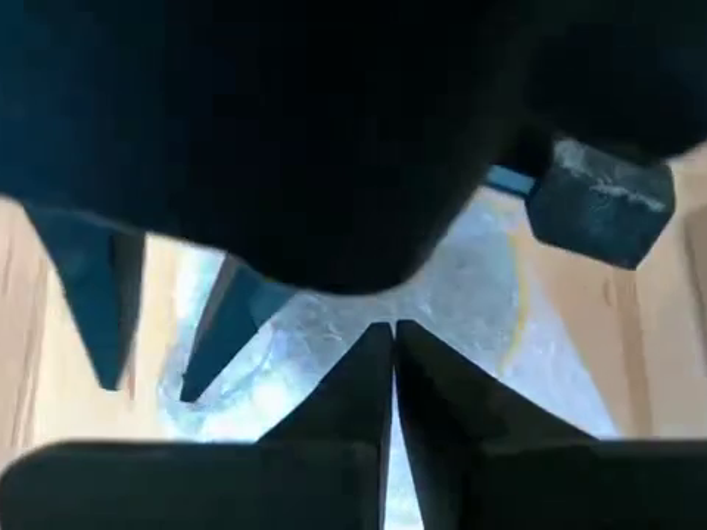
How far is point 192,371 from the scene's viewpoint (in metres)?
0.131

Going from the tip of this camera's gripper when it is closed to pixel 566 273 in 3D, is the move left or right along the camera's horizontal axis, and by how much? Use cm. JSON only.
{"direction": "right", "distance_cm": 11.4}

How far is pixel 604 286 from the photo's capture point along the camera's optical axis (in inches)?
11.01

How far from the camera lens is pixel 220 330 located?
0.396ft

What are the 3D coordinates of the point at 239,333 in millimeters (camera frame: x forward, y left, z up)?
(121, 29, -17)

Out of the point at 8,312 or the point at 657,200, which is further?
the point at 8,312

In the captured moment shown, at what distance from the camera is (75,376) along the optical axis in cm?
22.8

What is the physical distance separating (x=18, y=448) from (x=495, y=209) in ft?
0.889

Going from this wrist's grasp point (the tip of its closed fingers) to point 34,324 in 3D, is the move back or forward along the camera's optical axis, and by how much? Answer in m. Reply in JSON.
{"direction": "forward", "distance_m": 0.121}

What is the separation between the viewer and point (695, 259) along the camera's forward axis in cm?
28.4

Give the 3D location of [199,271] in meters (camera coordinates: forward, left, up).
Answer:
(0.247, 0.080, -0.003)

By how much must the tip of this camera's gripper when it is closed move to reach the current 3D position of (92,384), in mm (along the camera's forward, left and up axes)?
(119, 136, -39)

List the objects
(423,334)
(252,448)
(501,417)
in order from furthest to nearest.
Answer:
(423,334) → (501,417) → (252,448)

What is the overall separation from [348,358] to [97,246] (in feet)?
0.181

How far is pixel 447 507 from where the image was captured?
0.070 m

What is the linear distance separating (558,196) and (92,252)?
0.312 ft

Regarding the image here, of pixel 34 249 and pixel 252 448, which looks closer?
pixel 252 448

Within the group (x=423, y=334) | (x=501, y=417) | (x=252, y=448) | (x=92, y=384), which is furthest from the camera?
(x=92, y=384)

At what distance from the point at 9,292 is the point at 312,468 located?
0.259 metres

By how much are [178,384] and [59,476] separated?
0.215m

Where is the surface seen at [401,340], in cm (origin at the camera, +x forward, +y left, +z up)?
(9.3, -0.9, -1.5)

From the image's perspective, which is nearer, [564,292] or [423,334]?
[423,334]

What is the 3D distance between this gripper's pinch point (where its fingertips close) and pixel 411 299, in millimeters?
140

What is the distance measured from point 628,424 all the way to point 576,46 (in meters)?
0.285

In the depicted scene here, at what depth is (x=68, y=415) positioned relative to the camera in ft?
0.736

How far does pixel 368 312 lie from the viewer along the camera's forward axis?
245mm

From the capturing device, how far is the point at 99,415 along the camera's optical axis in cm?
22.6
